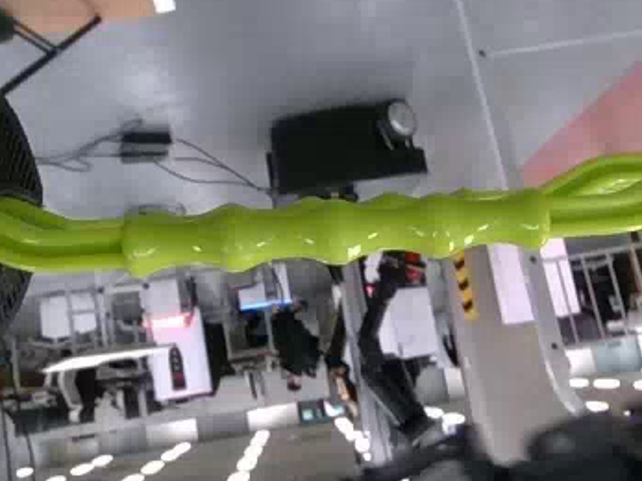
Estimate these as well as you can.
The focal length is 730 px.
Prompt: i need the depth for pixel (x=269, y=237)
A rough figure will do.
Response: 17 cm

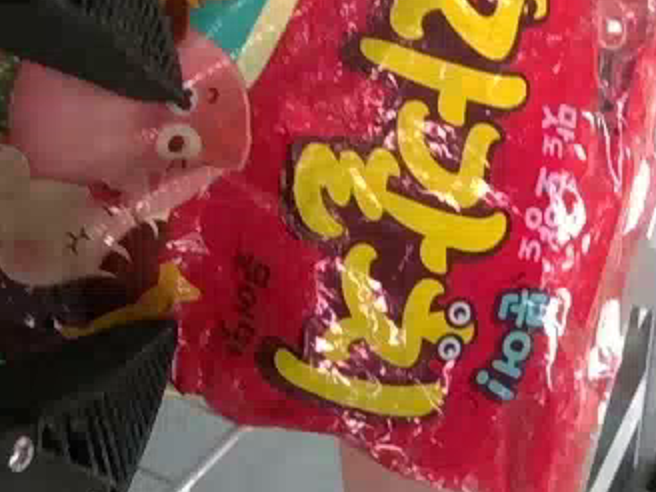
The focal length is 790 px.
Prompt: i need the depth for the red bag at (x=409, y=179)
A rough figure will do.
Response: 18 cm

